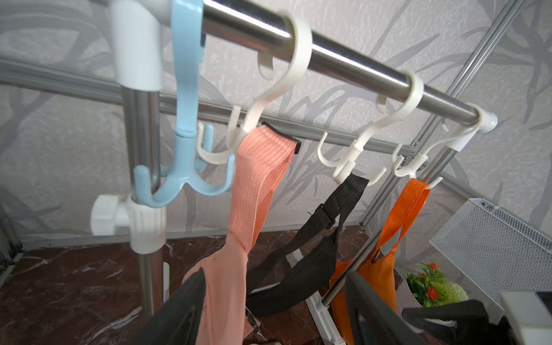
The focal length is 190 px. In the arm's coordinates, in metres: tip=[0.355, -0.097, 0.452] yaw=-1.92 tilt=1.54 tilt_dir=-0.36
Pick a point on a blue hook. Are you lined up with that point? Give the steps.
Blue hook: at (187, 16)
Spot straight below the gripper: below the picture
Error right in the picture ≈ -0.071 m
Error up in the picture ≈ 0.053 m
Picture right, in the arm's axes = (cos(yaw), sin(yaw)) = (cos(-1.92), sin(-1.92)) = (-0.342, -0.940)
Picture up, in the arm's axes = (-sin(yaw), cos(yaw)) = (0.940, -0.342)
Move = error right × picture right + error up × picture up = -0.071 × (-0.342, -0.940) + 0.053 × (0.940, -0.342) = (0.074, 0.049) m
Goal = tip + move = (0.355, -0.097) + (0.074, 0.049) = (0.429, -0.048) m
Length of the move = √(0.074² + 0.049²) = 0.089 m
Lined up (within 0.02 m)? 0.089 ≥ 0.02, so no
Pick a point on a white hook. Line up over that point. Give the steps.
White hook: at (297, 67)
Spot straight below the gripper: below the picture
Error right in the picture ≈ -0.012 m
Error up in the picture ≈ 0.076 m
Picture right, in the arm's axes = (cos(yaw), sin(yaw)) = (cos(-1.92), sin(-1.92)) = (-0.342, -0.940)
Picture up, in the arm's axes = (-sin(yaw), cos(yaw)) = (0.940, -0.342)
Move = error right × picture right + error up × picture up = -0.012 × (-0.342, -0.940) + 0.076 × (0.940, -0.342) = (0.076, -0.015) m
Goal = tip + move = (0.355, -0.097) + (0.076, -0.015) = (0.431, -0.112) m
Length of the move = √(0.076² + (-0.015)²) = 0.077 m
Lined up already (within 0.02 m)? 0.077 ≥ 0.02, so no
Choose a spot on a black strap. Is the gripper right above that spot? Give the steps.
Black strap: at (311, 273)
Spot straight below the gripper: below the picture
Error right in the picture ≈ 0.163 m
Error up in the picture ≈ 0.208 m
Picture right, in the arm's axes = (cos(yaw), sin(yaw)) = (cos(-1.92), sin(-1.92)) = (-0.342, -0.940)
Picture up, in the arm's axes = (-sin(yaw), cos(yaw)) = (0.940, -0.342)
Move = error right × picture right + error up × picture up = 0.163 × (-0.342, -0.940) + 0.208 × (0.940, -0.342) = (0.140, -0.224) m
Goal = tip + move = (0.355, -0.097) + (0.140, -0.224) = (0.495, -0.321) m
Length of the move = √(0.140² + (-0.224)²) = 0.264 m
Lined up (within 0.02 m)? 0.264 ≥ 0.02, so no
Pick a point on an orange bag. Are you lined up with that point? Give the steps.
Orange bag: at (376, 271)
Spot straight below the gripper: below the picture
Error right in the picture ≈ 0.267 m
Error up in the picture ≈ 0.184 m
Picture right, in the arm's axes = (cos(yaw), sin(yaw)) = (cos(-1.92), sin(-1.92)) = (-0.342, -0.940)
Picture up, in the arm's axes = (-sin(yaw), cos(yaw)) = (0.940, -0.342)
Move = error right × picture right + error up × picture up = 0.267 × (-0.342, -0.940) + 0.184 × (0.940, -0.342) = (0.082, -0.314) m
Goal = tip + move = (0.355, -0.097) + (0.082, -0.314) = (0.437, -0.411) m
Length of the move = √(0.082² + (-0.314)²) = 0.325 m
Lined up (within 0.02 m)? 0.325 ≥ 0.02, so no
